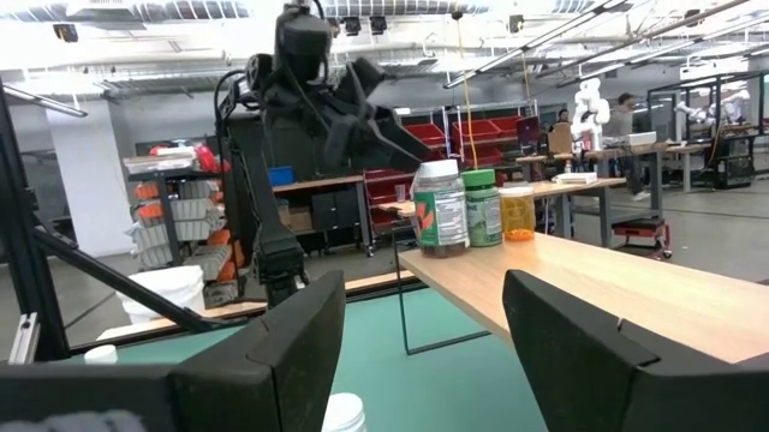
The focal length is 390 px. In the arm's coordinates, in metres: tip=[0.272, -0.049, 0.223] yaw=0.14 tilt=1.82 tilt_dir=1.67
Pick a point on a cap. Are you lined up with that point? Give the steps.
Cap: at (482, 178)
Where the gripper would land, going straight down: below the image
Gap right in the image ≈ 0.113 m
Gap up in the image ≈ 0.379 m
Image right, in the arm's axes = (cos(yaw), sin(yaw)) = (cos(0.14), sin(0.14)) = (0.990, 0.140)
Image up, in the arm's axes = (-sin(yaw), cos(yaw)) = (-0.140, 0.990)
Move = gap right × image right + gap up × image up = 0.113 × (0.990, 0.140) + 0.379 × (-0.140, 0.990) = (0.059, 0.391) m
New position = tip + move = (0.272, -0.049) + (0.059, 0.391) = (0.331, 0.342) m
Length of the move = √(0.059² + 0.391²) = 0.395 m
Lined up (within 0.02 m)? 0.395 ≥ 0.02, so no
